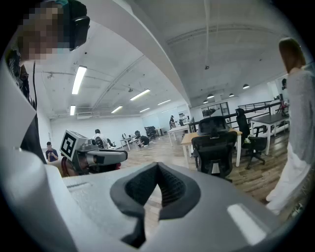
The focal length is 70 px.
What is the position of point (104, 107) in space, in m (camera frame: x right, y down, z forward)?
(-4.167, -1.450, 4.984)

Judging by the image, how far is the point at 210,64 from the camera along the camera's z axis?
8.615 ft

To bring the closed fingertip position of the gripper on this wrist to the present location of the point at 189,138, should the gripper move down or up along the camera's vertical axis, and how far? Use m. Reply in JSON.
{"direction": "down", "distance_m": 0.243}

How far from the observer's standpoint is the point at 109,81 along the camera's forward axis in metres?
2.444

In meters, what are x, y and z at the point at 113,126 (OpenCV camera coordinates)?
(-3.725, 0.053, 5.671)

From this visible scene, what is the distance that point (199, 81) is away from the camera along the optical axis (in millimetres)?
4304

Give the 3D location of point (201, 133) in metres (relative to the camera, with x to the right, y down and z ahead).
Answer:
(0.483, 0.090, 0.765)

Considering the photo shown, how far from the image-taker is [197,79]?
403.2 centimetres

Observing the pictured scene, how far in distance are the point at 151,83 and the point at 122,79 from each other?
5.647 feet

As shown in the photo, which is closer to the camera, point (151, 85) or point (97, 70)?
point (97, 70)

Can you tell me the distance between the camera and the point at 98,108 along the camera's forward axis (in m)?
4.556

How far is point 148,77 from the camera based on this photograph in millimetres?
3378

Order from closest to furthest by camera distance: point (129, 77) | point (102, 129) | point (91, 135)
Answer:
point (129, 77) → point (91, 135) → point (102, 129)

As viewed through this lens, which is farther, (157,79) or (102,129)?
(102,129)

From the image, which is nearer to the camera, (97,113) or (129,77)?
(129,77)

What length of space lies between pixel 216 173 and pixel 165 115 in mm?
5858

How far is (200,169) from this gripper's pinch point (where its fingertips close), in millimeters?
1127

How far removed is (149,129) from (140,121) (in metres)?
1.772

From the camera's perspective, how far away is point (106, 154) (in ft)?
0.528

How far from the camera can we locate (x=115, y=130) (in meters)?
5.781

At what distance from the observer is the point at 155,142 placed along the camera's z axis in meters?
5.187

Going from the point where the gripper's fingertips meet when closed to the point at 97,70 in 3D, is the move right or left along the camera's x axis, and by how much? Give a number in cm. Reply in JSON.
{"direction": "left", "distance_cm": 201.9}

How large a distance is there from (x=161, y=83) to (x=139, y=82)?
1.478 m

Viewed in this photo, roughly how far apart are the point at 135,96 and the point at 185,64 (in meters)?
2.798

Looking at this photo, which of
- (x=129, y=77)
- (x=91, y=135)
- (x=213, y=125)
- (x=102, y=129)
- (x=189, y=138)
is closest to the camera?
(x=213, y=125)

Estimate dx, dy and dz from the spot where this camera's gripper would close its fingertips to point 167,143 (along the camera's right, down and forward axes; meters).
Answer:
(0.578, 1.014, 4.231)

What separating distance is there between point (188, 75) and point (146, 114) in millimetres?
4505
